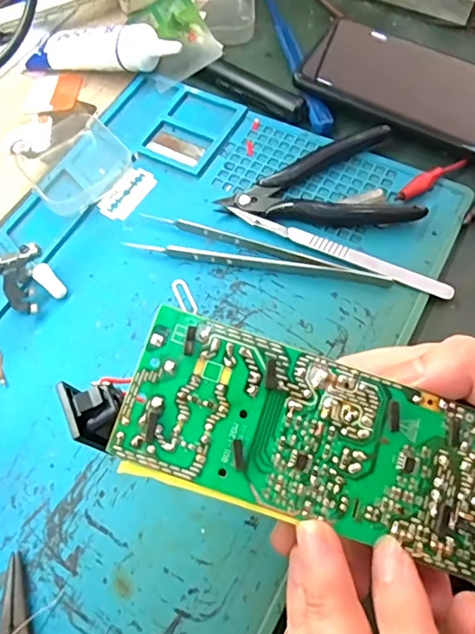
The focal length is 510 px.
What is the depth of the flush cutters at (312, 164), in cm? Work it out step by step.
Edge pixels: (217, 201), (426, 214)
Actual size across the view ≈ 13.1 cm
Apparent size = √((426 − 217)² + (214 − 201)²) = 209 px
Distance = focal length × actual size ÷ apparent size = 510 × 13.1 ÷ 209 = 32.0 cm
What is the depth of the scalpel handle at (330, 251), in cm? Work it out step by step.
Edge pixels: (227, 208), (453, 296)
Actual size across the view ≈ 14.1 cm
Apparent size = √((453 − 227)² + (296 − 208)²) = 243 px
Distance = focal length × actual size ÷ apparent size = 510 × 14.1 ÷ 243 = 29.6 cm
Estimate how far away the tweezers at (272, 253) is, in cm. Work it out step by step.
Edge pixels: (124, 243), (391, 282)
Actual size across the view ≈ 15.8 cm
Apparent size = √((391 − 124)² + (282 − 243)²) = 270 px
Distance = focal length × actual size ÷ apparent size = 510 × 15.8 ÷ 270 = 29.8 cm
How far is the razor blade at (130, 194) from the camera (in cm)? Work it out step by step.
Edge pixels: (147, 171), (106, 217)
Actual size across the view ≈ 4.0 cm
Apparent size = √((147 − 106)² + (217 − 171)²) = 62 px
Distance = focal length × actual size ÷ apparent size = 510 × 4.0 ÷ 62 = 32.9 cm
